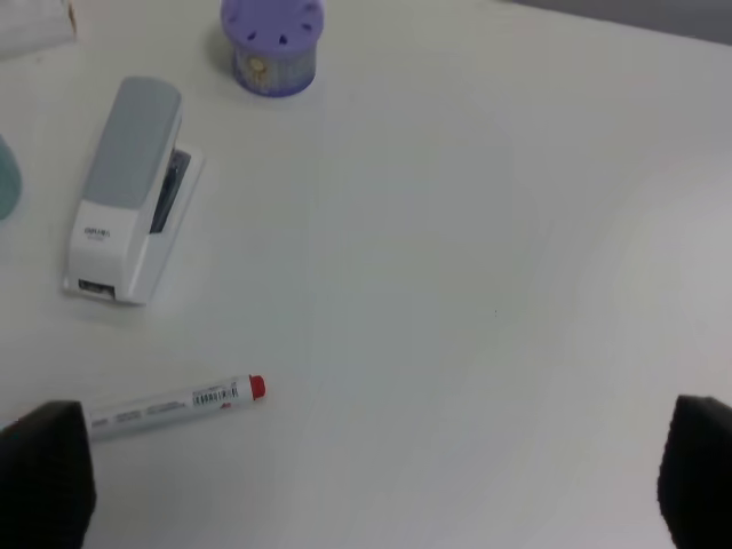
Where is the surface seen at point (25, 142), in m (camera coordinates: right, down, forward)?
(-0.243, -0.094, 0.498)

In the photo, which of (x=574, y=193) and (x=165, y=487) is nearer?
(x=165, y=487)

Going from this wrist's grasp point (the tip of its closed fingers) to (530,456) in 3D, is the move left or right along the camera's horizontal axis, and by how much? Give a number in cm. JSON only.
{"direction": "right", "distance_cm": 9.3}

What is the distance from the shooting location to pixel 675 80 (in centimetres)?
60.0

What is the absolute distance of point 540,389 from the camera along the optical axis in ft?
1.441

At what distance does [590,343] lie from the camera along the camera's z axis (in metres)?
0.460

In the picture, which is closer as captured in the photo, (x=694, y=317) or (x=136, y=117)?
(x=136, y=117)

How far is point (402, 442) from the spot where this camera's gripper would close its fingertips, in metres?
0.301

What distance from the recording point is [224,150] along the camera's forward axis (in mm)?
513

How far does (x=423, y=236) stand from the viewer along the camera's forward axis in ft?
1.614

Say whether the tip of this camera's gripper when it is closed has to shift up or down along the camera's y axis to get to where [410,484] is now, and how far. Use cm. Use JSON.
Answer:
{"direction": "down", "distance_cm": 9.0}

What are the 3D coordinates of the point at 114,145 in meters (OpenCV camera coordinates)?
(-0.150, -0.077, 0.416)

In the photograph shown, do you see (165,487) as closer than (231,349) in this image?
Yes

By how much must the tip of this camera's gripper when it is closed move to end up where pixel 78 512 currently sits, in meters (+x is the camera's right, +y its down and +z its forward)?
(-0.049, 0.008, -0.007)

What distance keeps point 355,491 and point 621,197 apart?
0.299 m

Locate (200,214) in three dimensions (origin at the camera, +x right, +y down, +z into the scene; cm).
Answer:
(-11.6, -4.2, 48.3)

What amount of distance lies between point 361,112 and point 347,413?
246 millimetres

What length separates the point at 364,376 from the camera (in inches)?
17.01

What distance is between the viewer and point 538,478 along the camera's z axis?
40.9cm

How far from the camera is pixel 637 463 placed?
16.53 inches

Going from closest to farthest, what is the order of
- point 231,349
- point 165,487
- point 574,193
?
1. point 165,487
2. point 231,349
3. point 574,193

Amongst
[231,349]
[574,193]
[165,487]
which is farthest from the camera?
[574,193]

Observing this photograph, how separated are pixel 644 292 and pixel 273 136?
28.9 centimetres

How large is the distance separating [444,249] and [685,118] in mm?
252

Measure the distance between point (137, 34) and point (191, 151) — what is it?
0.450 ft

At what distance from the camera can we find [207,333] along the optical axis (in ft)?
1.434

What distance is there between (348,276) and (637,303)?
0.652 ft
